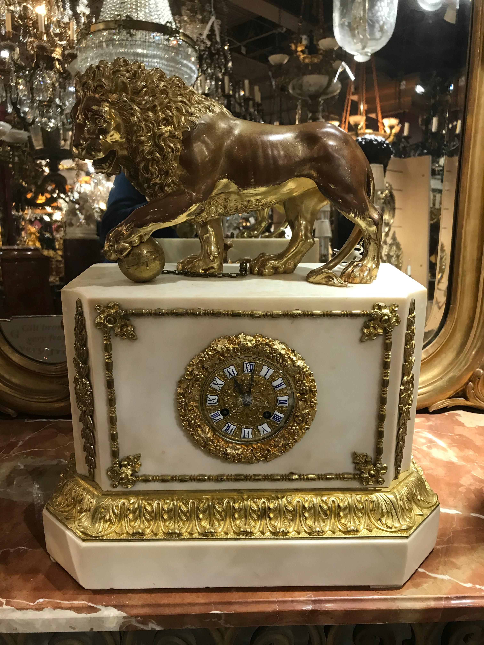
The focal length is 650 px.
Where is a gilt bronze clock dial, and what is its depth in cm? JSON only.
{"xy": [247, 398], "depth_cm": 84.1}
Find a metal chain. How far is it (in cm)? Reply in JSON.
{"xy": [194, 275], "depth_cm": 93.2}
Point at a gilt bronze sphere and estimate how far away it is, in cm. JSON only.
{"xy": [143, 261], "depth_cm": 85.6}
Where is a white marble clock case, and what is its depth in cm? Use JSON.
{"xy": [183, 458], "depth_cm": 86.3}
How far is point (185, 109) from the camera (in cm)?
84.1
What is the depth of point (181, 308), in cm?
81.2
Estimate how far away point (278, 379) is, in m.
0.835
